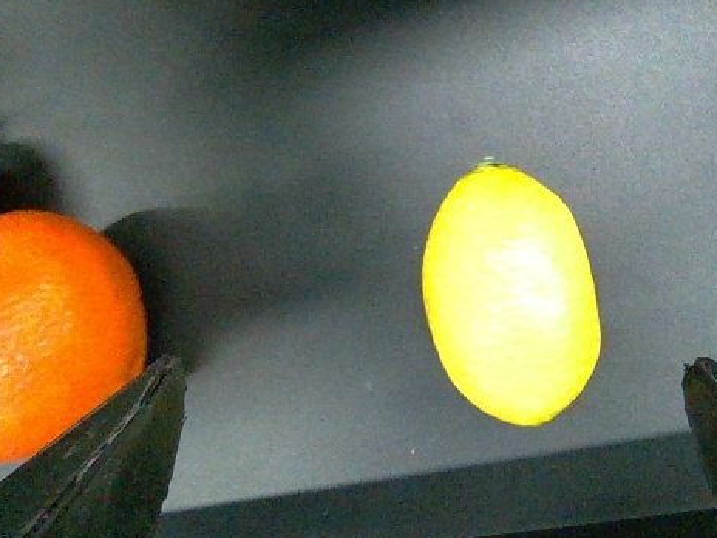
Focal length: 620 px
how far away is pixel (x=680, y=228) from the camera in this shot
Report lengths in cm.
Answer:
About 20.4 cm
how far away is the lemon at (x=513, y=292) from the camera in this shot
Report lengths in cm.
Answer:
About 17.6 cm
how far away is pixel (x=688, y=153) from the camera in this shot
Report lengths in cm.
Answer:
About 20.2 cm
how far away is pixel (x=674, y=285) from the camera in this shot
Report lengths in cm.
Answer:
About 20.6 cm
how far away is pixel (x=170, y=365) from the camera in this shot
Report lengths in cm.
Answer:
About 9.7 cm
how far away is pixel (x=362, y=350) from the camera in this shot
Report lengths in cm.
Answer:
About 24.1 cm
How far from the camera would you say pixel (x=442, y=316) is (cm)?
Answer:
About 18.8 cm
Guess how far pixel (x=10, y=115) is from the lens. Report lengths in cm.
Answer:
About 28.6 cm
